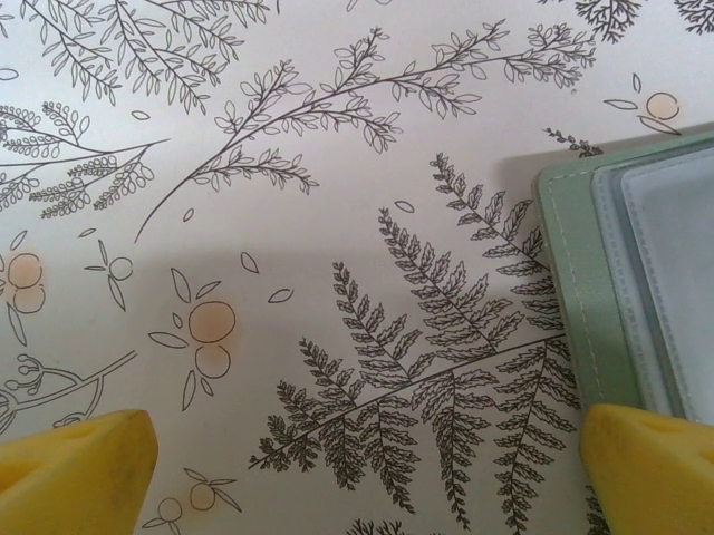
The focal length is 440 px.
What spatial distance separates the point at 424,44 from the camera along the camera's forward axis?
116 mm

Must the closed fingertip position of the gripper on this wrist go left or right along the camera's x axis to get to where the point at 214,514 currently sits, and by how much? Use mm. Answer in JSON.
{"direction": "left", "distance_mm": 38}

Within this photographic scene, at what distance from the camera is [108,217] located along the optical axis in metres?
0.120

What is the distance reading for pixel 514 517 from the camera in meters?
0.099

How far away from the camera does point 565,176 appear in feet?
0.340

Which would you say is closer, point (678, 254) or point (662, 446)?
point (662, 446)

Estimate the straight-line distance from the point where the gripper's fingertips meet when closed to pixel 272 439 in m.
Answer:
0.029

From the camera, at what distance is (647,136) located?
0.347ft

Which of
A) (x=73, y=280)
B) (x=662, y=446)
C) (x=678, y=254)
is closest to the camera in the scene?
(x=662, y=446)

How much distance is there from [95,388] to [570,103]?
144 mm

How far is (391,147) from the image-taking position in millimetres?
113

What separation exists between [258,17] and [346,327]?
0.091 m

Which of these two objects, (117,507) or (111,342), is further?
(111,342)

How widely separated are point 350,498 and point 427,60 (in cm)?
11.3

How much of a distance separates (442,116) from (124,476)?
0.108 meters

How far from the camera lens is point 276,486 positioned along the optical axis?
106 millimetres

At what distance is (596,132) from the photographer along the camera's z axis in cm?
10.8

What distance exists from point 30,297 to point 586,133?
0.508ft

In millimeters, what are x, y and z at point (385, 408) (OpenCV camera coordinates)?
(6, 34, 105)

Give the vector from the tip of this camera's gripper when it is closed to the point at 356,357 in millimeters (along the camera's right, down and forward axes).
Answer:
(-3, -12, 14)

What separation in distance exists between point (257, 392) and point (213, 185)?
56mm

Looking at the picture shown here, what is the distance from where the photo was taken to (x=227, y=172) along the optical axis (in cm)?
11.8

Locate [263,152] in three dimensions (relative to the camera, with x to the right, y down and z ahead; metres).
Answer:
(-0.026, -0.031, 0.117)

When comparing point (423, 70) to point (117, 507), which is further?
point (423, 70)

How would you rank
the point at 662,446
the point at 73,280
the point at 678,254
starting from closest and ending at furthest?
the point at 662,446, the point at 678,254, the point at 73,280

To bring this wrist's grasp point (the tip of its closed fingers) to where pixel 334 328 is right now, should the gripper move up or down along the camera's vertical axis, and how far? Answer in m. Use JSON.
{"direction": "up", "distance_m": 0.019}

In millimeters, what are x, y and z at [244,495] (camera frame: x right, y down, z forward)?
(-29, 56, 106)
